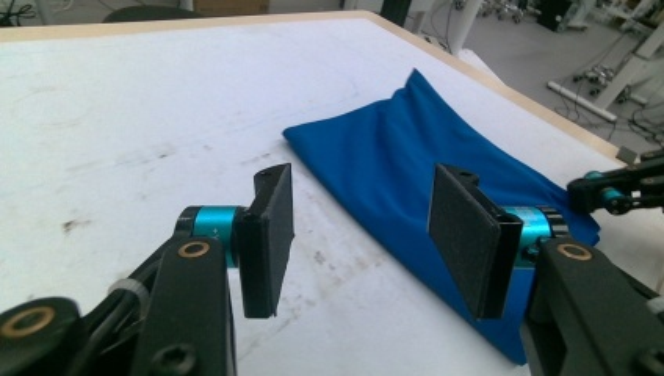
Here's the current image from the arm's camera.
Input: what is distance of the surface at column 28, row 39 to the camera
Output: 12.8in.
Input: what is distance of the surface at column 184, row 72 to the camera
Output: 13.4in.
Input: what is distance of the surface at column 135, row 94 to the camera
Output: 11.7in.
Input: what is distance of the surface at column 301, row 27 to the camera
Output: 19.5in.
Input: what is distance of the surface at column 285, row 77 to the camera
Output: 14.7in.
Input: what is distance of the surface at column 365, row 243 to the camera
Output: 9.1in.
